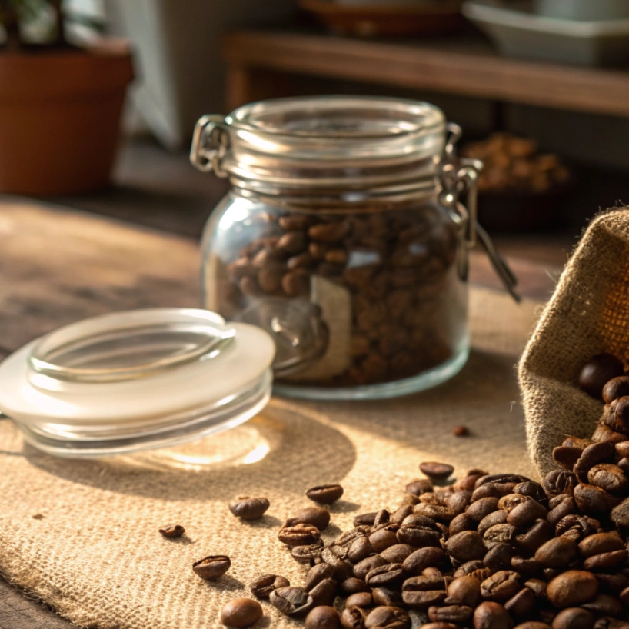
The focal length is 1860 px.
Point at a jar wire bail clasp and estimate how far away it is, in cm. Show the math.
Pixel: (467, 211)
Endpoints: (446, 128), (517, 303)
Size in pixels = √((517 - 446)² + (303 - 128)²) = 189 px
Real size ≈ 7.0 cm
Distance from the camera = focal length · real size / size in pixels = 1860 · 7.0 / 189 = 68.9 cm
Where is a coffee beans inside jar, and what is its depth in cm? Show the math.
Pixel: (351, 292)
Endpoints: (217, 280), (464, 301)
Size in pixels = √((464 - 217)² + (301 - 280)²) = 248 px
Real size ≈ 8.8 cm
Distance from the camera = focal length · real size / size in pixels = 1860 · 8.8 / 248 = 66.0 cm
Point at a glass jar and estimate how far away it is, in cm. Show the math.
Pixel: (344, 240)
Endpoints: (274, 101), (417, 389)
Size in pixels = √((417 - 274)² + (389 - 101)²) = 322 px
Real size ≈ 11.5 cm
Distance from the camera = focal length · real size / size in pixels = 1860 · 11.5 / 322 = 66.4 cm
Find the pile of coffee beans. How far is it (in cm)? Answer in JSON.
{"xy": [484, 580], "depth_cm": 52.7}
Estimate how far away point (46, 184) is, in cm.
99.8
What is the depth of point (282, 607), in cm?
52.6
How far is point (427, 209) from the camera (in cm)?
67.7
